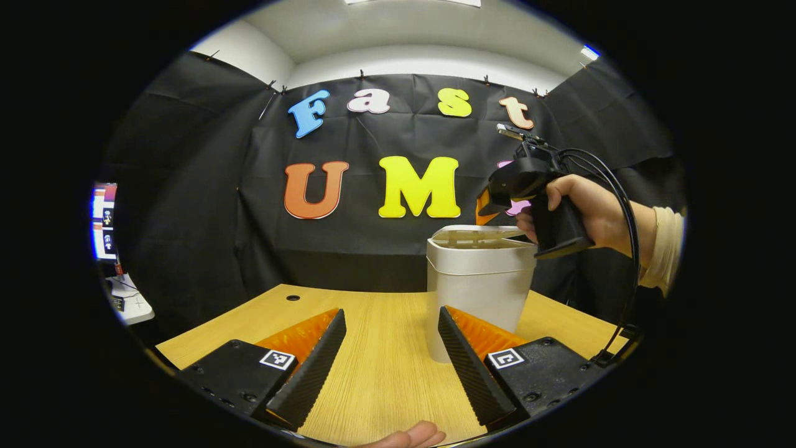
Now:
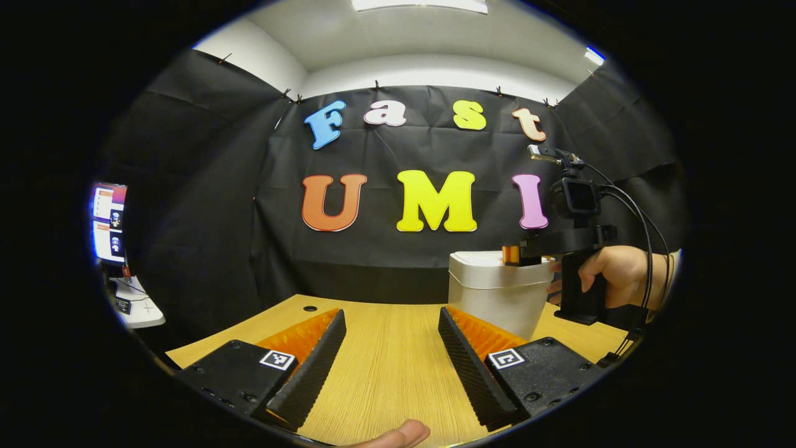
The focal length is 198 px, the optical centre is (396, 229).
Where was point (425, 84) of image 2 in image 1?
[410, 72]
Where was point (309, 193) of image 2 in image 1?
[291, 181]
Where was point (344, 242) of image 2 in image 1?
[326, 230]
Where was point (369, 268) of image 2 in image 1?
[350, 256]
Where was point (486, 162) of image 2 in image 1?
[471, 148]
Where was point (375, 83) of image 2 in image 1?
[360, 72]
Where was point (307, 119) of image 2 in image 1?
[291, 109]
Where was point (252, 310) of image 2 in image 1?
[238, 302]
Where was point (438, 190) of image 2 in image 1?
[420, 176]
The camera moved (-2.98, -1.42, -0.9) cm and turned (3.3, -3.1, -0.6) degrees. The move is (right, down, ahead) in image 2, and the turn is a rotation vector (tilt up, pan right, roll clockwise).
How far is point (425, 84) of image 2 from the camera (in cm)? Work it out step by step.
Same point in image 1: (410, 72)
Lens distortion: too large to triangulate
Depth ~ 87.9 cm
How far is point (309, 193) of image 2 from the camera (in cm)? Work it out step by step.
Same point in image 1: (291, 181)
Lens distortion: too large to triangulate
Depth ~ 79.6 cm
